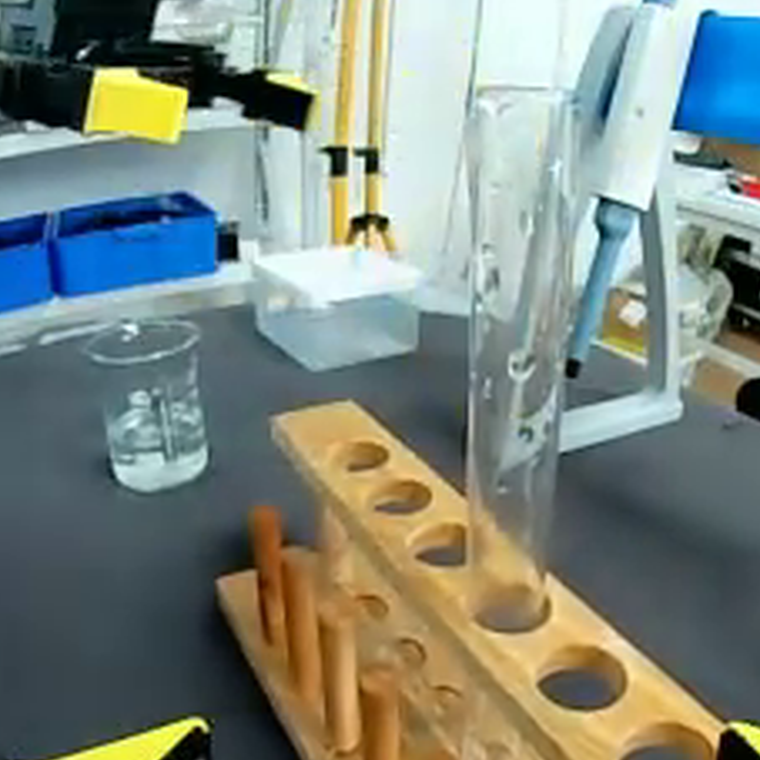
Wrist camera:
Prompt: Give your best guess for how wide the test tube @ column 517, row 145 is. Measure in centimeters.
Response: 1.9 centimeters

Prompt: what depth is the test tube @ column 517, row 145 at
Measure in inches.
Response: 4.7 inches

